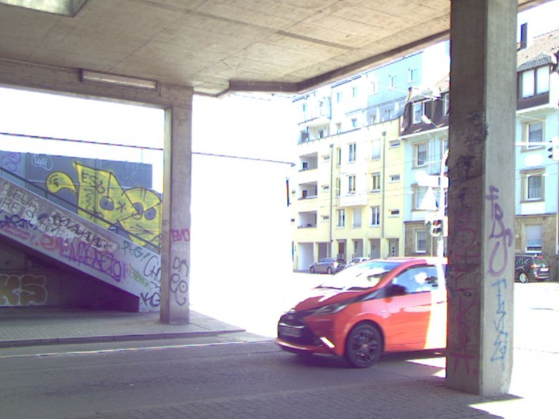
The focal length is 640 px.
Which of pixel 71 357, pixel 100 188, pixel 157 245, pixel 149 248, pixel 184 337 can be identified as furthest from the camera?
pixel 100 188

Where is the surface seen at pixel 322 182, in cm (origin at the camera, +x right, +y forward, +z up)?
(426, 6447, 259)

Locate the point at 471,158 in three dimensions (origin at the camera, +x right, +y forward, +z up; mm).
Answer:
(1924, 6553, 482)

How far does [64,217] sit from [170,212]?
2486 millimetres

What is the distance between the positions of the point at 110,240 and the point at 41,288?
97.2 inches

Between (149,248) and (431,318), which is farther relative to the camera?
(149,248)

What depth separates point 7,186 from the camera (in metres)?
13.4

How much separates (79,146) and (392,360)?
10.5 m

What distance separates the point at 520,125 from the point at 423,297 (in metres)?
39.1

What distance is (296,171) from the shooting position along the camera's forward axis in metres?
58.6

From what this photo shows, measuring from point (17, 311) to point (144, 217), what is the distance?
4411 millimetres

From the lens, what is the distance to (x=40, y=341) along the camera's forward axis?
1095cm

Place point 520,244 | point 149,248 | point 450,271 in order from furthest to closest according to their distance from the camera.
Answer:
point 520,244
point 149,248
point 450,271

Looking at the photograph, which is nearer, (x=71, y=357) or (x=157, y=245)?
(x=71, y=357)

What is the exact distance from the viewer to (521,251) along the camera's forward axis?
1752 inches

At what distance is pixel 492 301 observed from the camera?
6584 mm

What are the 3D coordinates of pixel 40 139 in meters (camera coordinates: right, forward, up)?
(-5.84, 15.60, 1.64)

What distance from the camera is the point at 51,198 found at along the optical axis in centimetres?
1571

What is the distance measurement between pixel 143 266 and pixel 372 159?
44746 millimetres

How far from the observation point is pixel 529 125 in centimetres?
4491

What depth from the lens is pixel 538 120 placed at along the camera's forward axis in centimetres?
4360

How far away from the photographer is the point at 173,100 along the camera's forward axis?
13.6m

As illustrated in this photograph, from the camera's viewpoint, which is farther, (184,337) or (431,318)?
(184,337)
